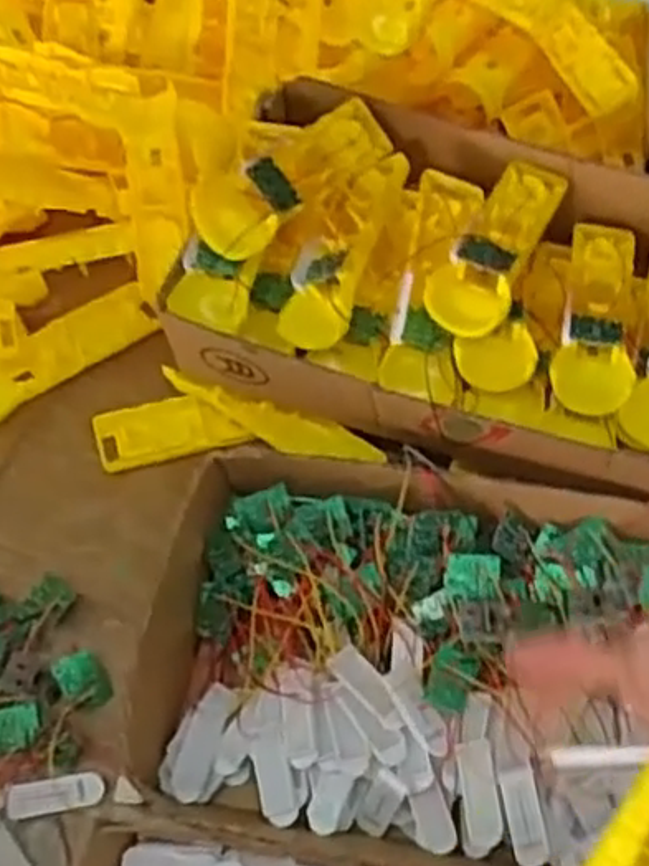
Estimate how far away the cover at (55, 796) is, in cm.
62.1
